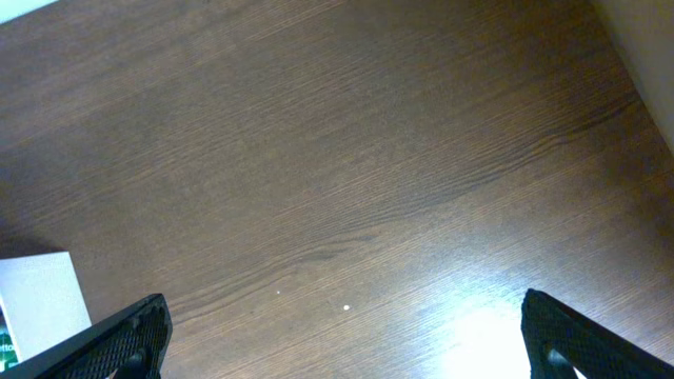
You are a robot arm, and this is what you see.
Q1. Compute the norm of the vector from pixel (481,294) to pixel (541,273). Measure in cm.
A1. 7.6

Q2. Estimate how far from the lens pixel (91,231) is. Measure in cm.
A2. 39.3

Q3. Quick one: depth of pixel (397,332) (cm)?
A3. 39.0

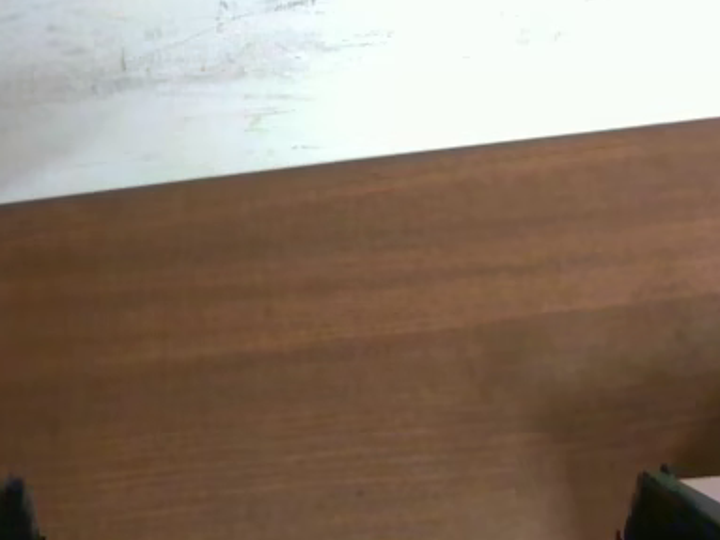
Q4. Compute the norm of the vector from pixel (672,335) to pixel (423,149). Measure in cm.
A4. 23.6

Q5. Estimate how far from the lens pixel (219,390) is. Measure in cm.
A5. 43.5

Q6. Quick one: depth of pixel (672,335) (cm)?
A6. 44.8

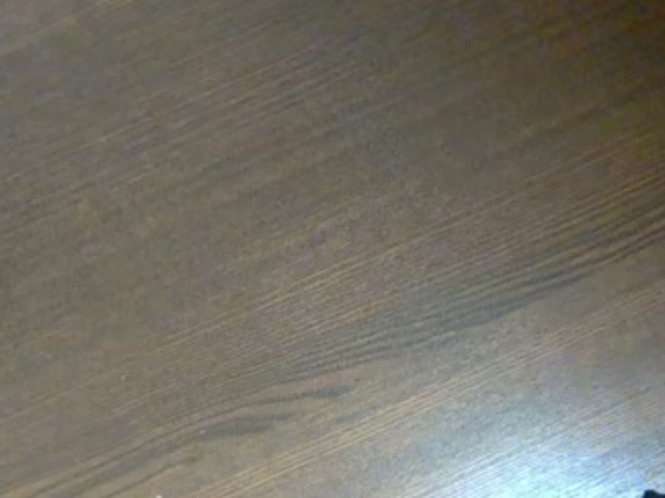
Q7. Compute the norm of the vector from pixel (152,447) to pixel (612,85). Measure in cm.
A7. 36.3

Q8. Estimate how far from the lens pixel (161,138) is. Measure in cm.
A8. 40.6

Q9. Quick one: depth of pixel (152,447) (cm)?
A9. 37.7

